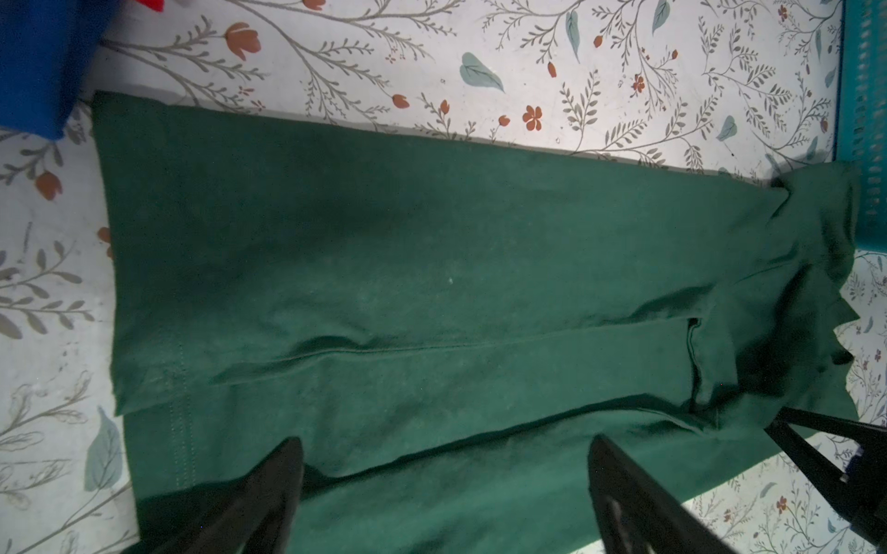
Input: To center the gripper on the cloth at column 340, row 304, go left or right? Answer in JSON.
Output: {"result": "left"}
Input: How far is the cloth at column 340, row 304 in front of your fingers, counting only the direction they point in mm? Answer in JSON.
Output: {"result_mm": 84}
